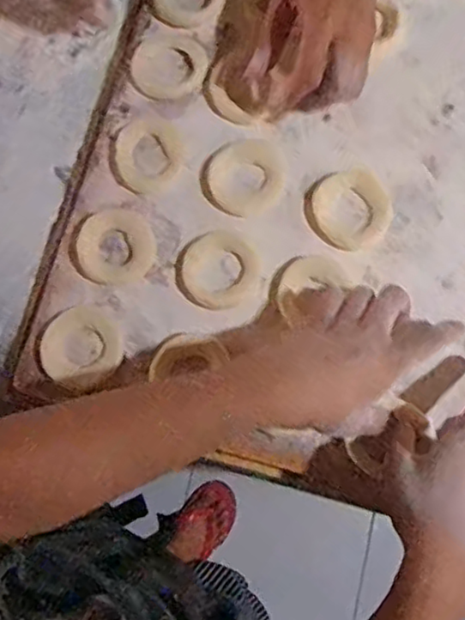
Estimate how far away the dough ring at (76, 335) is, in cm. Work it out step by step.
Endpoints: (38, 348), (124, 348)
True size ≈ 6.9 cm
Apparent size = 124 − 38 = 86 px
Focal length ≈ 650 px
Distance from the camera = focal length × true size / apparent size = 650 × 6.9 / 86 = 52.2 cm
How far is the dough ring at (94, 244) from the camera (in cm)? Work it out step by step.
Endpoints: (70, 247), (156, 246)
True size ≈ 7.1 cm
Apparent size = √((156 − 70)² + (247 − 246)²) = 86 px
Distance from the camera = focal length × true size / apparent size = 650 × 7.1 / 86 = 53.7 cm
